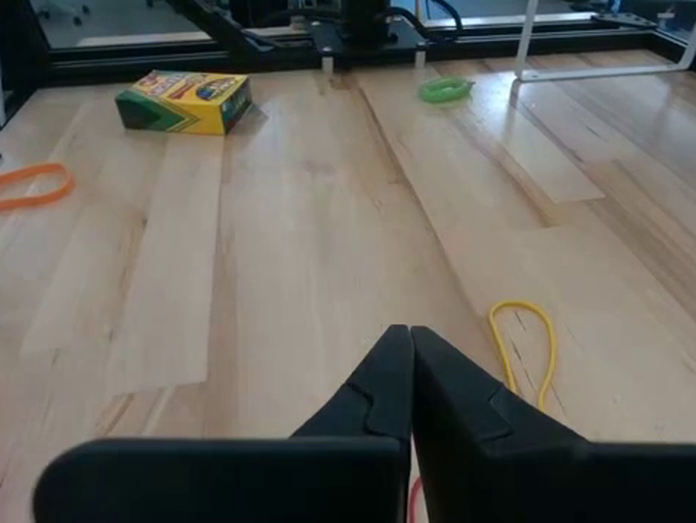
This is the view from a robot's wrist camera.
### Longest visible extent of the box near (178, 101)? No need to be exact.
~11 centimeters

